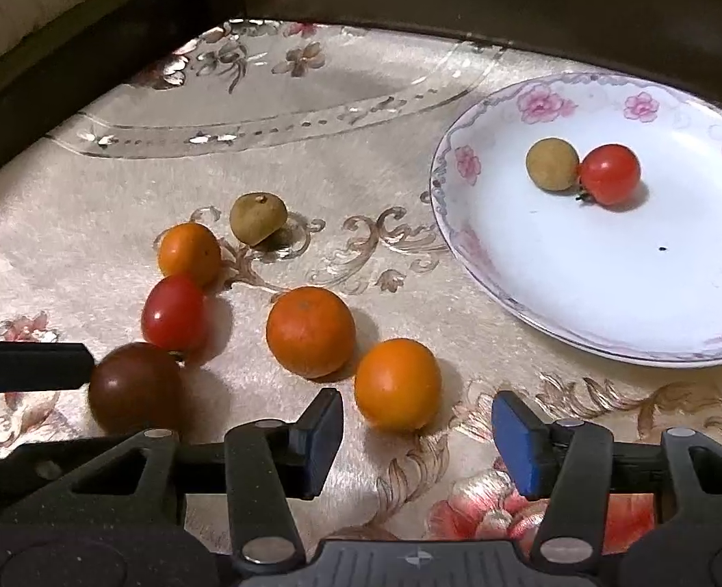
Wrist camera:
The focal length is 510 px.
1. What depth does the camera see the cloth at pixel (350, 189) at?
roughly 262 mm
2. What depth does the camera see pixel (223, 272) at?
roughly 241 mm
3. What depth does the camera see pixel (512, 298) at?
roughly 175 mm
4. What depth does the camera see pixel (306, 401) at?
roughly 195 mm
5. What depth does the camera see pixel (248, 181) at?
roughly 278 mm
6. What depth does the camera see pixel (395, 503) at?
roughly 165 mm
